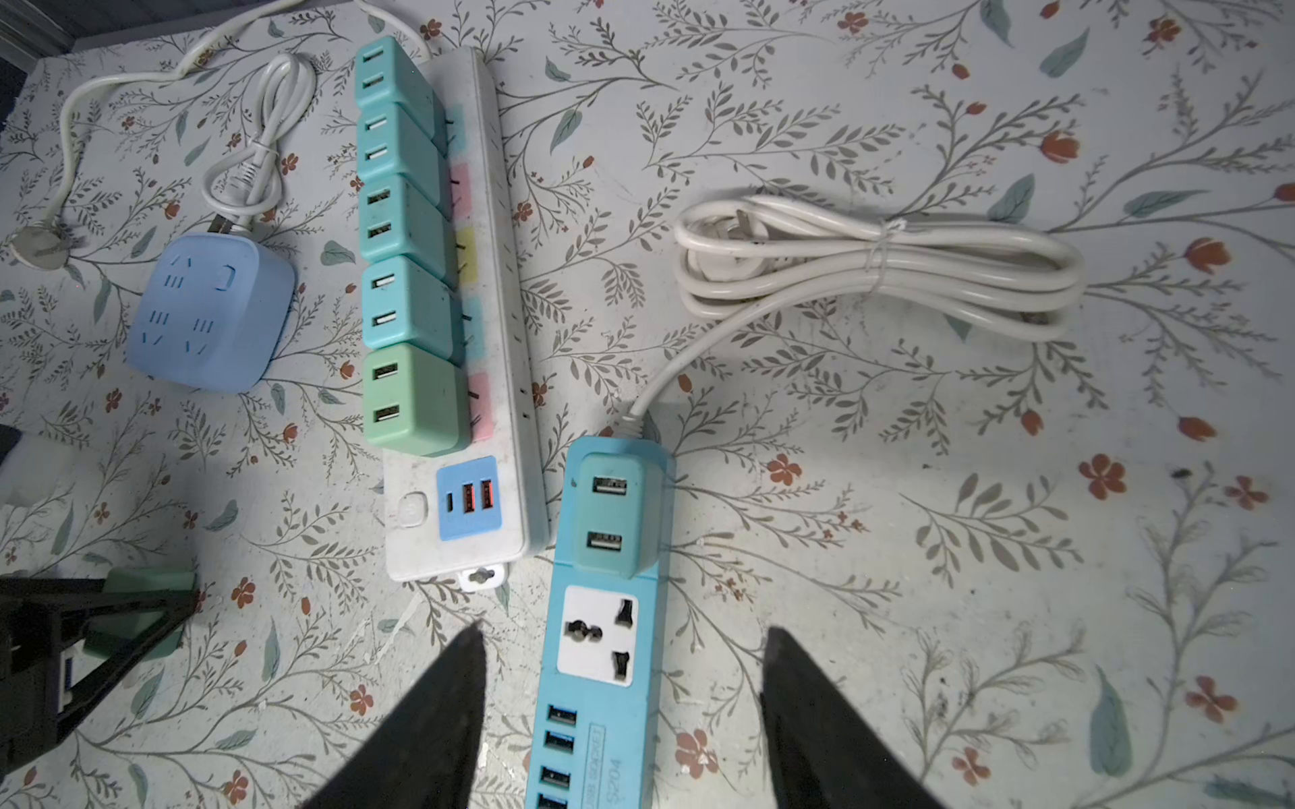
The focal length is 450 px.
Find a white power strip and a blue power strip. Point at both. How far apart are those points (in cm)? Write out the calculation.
White power strip: pixel (474, 557), depth ≈ 21.8 cm
Blue power strip: pixel (600, 689), depth ≈ 19.3 cm
Gap in the image plane ≈ 7.6 cm
Depth gap = 21.8 - 19.3 = 2.5 cm
Total distance = √(gap in the image plane² + depth gap²) = √(7.6² + 2.5²) = 8.0 cm
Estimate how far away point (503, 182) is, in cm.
28.8
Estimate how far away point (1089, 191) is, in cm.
21.7
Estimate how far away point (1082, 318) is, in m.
0.206
